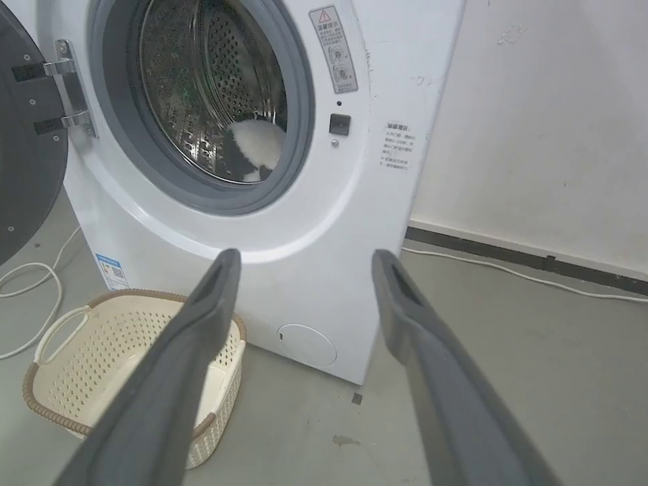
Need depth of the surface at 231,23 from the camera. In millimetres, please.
697 millimetres.
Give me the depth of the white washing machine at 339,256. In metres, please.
0.456 metres.
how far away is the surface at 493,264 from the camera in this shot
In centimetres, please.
95.3 centimetres.
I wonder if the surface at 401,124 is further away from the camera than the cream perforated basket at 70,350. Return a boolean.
False
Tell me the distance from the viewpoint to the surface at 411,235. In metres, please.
1.008 metres.
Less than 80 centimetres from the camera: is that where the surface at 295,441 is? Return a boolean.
True
